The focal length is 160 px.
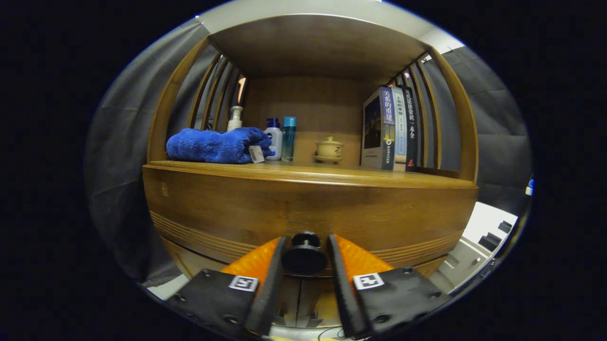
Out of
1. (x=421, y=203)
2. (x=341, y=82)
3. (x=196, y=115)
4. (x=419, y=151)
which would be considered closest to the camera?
(x=421, y=203)

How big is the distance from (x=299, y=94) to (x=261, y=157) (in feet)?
1.269

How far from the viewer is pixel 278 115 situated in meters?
0.530

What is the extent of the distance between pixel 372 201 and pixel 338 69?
56.2cm

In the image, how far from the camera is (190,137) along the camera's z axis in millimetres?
197

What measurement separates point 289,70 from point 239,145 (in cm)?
48.8

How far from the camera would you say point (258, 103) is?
0.523 m

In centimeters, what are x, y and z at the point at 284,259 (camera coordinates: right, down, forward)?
(-1.9, 7.8, 10.9)

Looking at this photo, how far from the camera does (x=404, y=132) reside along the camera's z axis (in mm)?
329

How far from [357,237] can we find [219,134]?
9.90 inches

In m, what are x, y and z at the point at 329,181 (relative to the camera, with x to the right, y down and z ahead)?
(0.020, 0.005, 0.146)

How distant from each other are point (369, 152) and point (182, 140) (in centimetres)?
46.9

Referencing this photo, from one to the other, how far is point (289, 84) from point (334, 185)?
573 mm

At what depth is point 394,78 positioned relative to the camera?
0.403m

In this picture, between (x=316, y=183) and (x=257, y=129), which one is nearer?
(x=316, y=183)

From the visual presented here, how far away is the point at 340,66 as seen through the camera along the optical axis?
40.3cm

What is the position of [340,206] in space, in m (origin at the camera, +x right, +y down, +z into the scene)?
(0.031, 0.033, 0.143)

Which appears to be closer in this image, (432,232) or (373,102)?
(432,232)

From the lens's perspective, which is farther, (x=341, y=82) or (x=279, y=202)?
(x=341, y=82)

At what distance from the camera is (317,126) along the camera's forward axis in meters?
0.532

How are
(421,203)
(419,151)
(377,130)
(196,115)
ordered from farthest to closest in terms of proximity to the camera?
(377,130) > (419,151) > (196,115) > (421,203)

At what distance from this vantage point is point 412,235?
0.144 m

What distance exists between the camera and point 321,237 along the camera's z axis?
145mm
